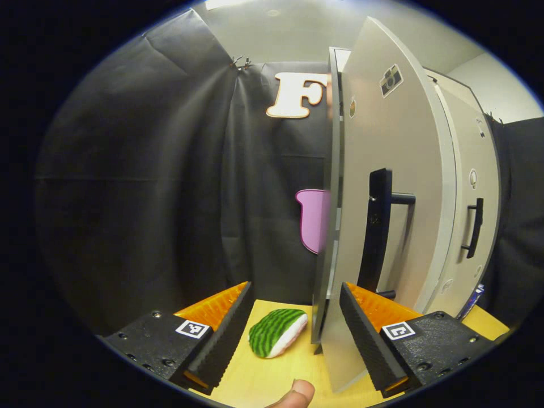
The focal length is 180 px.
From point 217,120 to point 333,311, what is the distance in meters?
0.747

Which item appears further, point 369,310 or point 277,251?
point 277,251

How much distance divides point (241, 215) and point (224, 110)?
49.6 centimetres

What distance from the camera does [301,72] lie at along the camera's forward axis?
0.620 meters

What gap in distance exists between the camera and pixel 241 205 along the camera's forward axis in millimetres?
696

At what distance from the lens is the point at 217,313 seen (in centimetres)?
8.8

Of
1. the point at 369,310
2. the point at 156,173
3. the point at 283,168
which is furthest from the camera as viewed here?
the point at 283,168

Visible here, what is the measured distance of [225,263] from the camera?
0.656 meters

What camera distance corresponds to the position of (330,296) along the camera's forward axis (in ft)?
1.019

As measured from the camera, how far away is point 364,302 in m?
0.094

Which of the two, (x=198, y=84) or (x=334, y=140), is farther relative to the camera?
(x=198, y=84)

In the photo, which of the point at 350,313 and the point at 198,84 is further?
the point at 198,84

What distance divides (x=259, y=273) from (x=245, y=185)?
0.426m

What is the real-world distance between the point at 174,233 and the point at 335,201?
0.385 meters

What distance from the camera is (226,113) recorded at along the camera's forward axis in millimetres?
655

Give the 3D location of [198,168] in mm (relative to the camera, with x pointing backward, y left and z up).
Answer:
(-522, 231, 123)

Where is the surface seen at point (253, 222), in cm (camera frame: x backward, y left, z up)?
(-70.9, 7.6, -8.5)

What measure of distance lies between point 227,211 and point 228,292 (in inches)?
22.51

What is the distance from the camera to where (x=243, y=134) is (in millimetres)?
685

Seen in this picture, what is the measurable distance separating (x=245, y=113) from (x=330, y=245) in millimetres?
678

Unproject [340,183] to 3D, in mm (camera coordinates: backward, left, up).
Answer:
(-309, -123, 42)

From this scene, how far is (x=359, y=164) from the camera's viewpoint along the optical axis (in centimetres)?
23.5

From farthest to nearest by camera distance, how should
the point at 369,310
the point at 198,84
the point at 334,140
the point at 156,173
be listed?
the point at 198,84 → the point at 156,173 → the point at 334,140 → the point at 369,310
